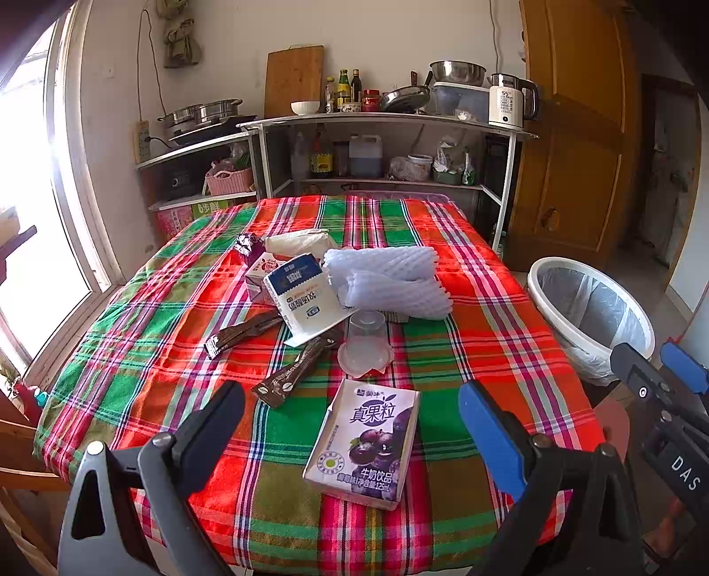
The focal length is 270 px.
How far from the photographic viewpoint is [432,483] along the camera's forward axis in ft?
0.45

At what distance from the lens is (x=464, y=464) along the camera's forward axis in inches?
5.74

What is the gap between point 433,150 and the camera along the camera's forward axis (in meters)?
1.22

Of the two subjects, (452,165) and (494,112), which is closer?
(494,112)

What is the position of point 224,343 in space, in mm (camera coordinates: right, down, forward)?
(-116, 36, 230)

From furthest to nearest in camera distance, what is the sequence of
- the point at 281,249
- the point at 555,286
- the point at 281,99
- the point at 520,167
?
1. the point at 281,99
2. the point at 520,167
3. the point at 555,286
4. the point at 281,249

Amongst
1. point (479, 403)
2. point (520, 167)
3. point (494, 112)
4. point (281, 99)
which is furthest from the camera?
point (281, 99)

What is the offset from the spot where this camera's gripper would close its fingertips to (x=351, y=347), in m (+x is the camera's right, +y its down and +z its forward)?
(0.001, 0.000, 0.094)

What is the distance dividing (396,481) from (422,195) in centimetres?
129.9

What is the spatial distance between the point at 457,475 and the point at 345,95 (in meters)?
1.46

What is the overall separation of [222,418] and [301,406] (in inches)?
4.35

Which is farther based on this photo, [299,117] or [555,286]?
[299,117]

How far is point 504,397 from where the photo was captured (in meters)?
0.18

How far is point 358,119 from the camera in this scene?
90.8cm

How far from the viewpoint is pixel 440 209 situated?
1.646 ft

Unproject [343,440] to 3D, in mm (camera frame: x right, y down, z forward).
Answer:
(-4, 73, 135)

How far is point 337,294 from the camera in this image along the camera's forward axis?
21.5 centimetres

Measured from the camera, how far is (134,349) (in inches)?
9.04

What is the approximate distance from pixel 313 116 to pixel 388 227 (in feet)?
2.32

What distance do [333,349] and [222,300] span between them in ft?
0.51

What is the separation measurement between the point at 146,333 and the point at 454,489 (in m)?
0.33

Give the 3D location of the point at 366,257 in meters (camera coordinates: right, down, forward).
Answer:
(0.014, -0.042, 0.240)

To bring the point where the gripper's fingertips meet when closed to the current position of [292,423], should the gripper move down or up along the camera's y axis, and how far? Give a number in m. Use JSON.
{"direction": "down", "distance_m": 0.049}

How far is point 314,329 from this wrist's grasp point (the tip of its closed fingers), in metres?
0.08

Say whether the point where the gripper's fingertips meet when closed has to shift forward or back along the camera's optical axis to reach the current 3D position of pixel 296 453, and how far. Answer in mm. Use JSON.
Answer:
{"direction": "forward", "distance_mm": 28}

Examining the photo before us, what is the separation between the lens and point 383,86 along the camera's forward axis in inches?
41.12
